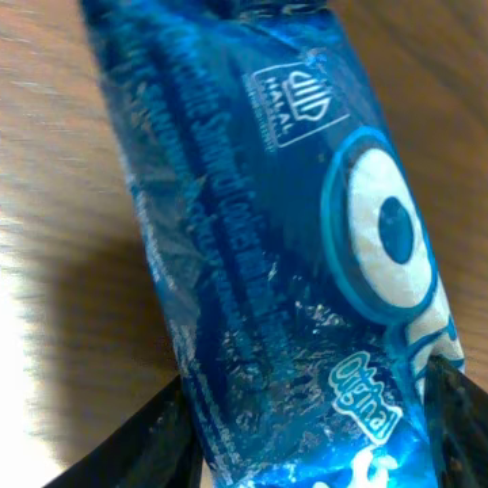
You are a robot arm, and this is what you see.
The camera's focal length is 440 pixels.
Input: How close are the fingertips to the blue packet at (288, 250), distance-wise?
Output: 0.040 m
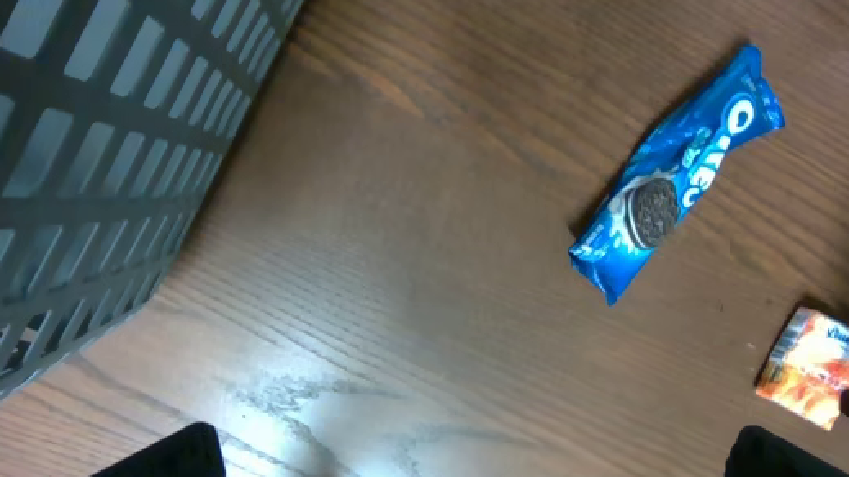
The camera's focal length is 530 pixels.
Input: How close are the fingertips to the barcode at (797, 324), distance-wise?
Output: 0.377 m
